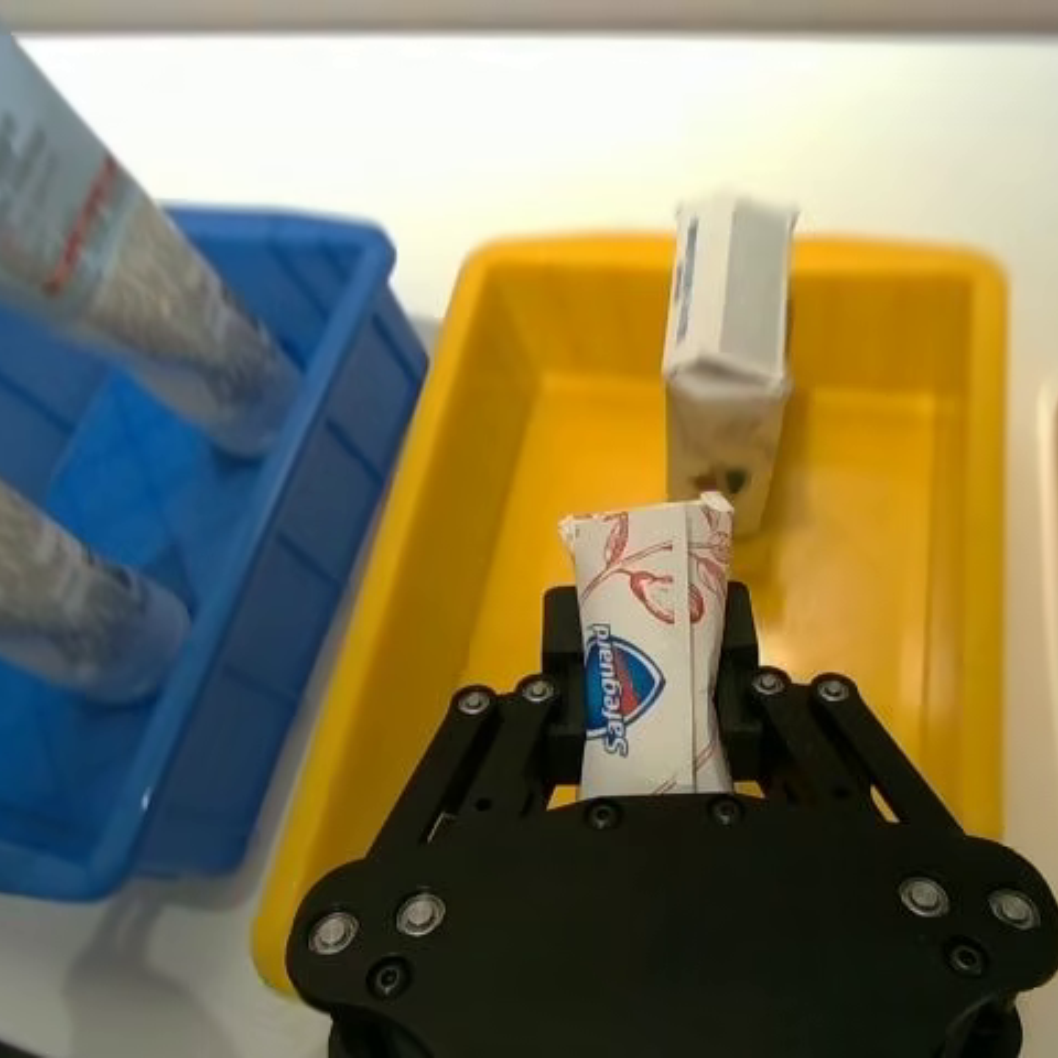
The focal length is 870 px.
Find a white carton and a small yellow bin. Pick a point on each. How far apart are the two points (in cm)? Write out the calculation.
White carton: at (649, 651), depth ≈ 15.6 cm
Small yellow bin: at (457, 574), depth ≈ 30.2 cm
Gap across the image ≈ 6.1 cm
Depth gap = 30.2 - 15.6 = 14.6 cm
Total distance = √(gap across the image² + depth gap²) = √(6.1² + 14.6²) = 15.8 cm
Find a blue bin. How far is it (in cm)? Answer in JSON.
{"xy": [38, 794], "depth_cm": 32.5}
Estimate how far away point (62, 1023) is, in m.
0.292
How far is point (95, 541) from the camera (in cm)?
37.2
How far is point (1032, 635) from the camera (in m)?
0.288
